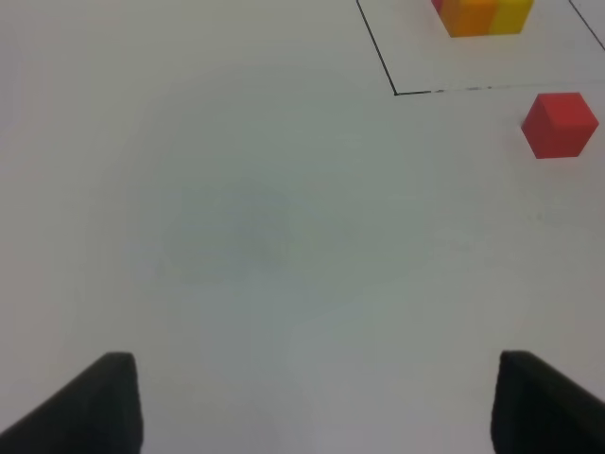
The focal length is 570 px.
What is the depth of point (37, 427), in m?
0.09
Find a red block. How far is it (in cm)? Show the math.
Position in the image: (560, 125)
Edges: (558, 93), (562, 157)
Apparent size = sqrt((562 - 558)**2 + (157 - 93)**2) = 64 px
True size ~ 5.4 cm
Depth = focal length * true size / apparent size = 570 * 5.4 / 64 = 48.1 cm
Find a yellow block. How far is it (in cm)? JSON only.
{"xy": [503, 24], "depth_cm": 59.6}
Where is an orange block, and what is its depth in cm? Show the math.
Position in the image: (467, 18)
Edges: (441, 18), (492, 18)
Apparent size = 492 - 441 = 51 px
True size ~ 5.2 cm
Depth = focal length * true size / apparent size = 570 * 5.2 / 51 = 58.1 cm
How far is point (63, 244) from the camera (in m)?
0.42
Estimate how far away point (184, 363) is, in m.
0.37
